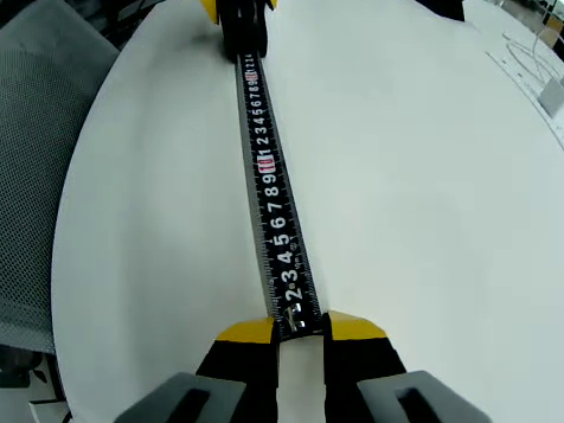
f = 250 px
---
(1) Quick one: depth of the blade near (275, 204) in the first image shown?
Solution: 14.6 centimeters
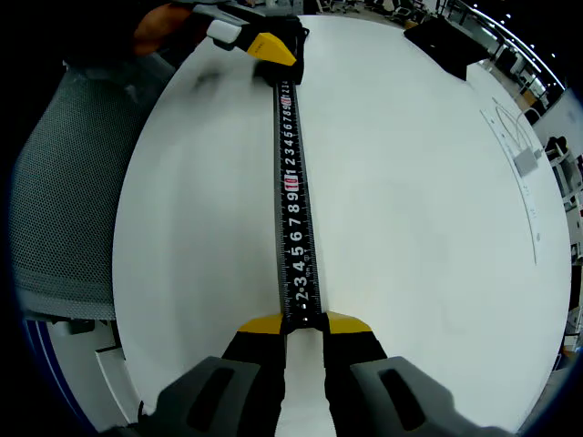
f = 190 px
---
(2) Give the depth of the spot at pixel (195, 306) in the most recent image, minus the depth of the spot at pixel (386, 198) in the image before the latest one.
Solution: -2.7 centimeters
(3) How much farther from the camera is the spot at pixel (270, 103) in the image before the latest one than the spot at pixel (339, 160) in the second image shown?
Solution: 2.5 centimeters
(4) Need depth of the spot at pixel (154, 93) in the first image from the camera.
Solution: 22.0 centimeters
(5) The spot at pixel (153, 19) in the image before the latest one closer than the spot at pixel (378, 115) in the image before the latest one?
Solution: no
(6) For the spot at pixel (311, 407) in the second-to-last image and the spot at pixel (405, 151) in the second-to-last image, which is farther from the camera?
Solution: the spot at pixel (405, 151) in the second-to-last image
